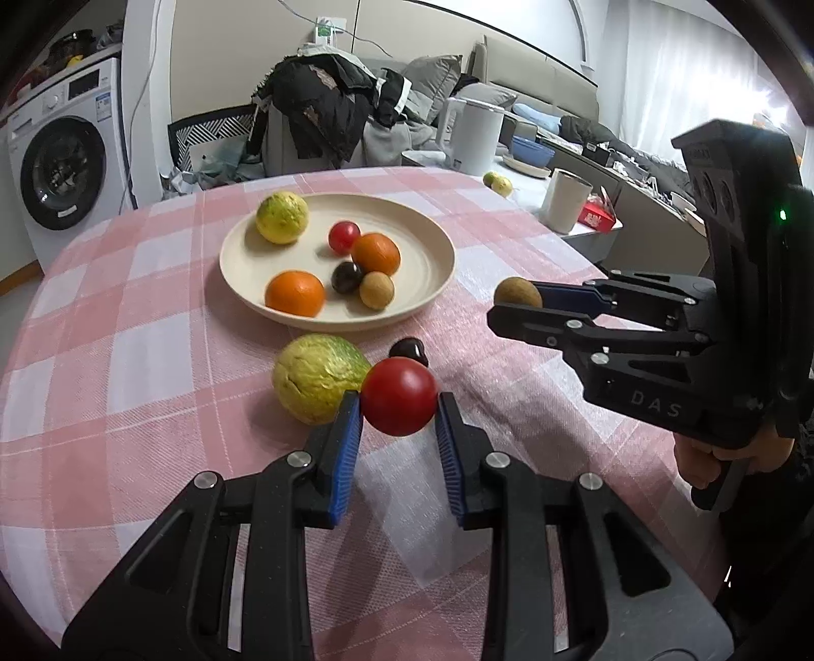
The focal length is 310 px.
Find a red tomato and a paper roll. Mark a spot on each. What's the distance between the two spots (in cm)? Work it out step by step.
Red tomato: at (400, 391), depth ≈ 11.3 cm
Paper roll: at (566, 196), depth ≈ 56.6 cm
Offset in the image plane ≈ 46.1 cm
Depth offset = 56.6 - 11.3 = 45.3 cm
Straight-line distance = √(offset in the image plane² + depth offset²) = √(46.1² + 45.3²) = 64.6 cm
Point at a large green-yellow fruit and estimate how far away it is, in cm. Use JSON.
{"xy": [315, 370], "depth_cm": 13.8}
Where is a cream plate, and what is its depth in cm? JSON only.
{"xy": [250, 260], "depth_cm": 25.1}
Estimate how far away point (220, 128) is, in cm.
124.9
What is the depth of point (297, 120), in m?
0.841
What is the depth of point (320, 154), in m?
0.968
